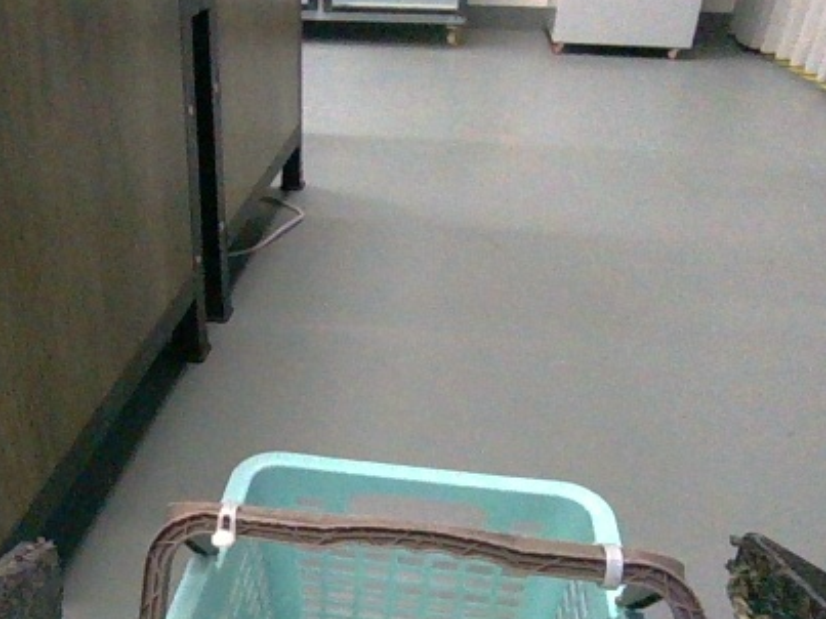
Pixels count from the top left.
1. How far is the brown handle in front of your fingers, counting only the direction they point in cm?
21.3 cm
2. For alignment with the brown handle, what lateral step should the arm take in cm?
right: 11.8 cm
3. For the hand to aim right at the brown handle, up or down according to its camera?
down
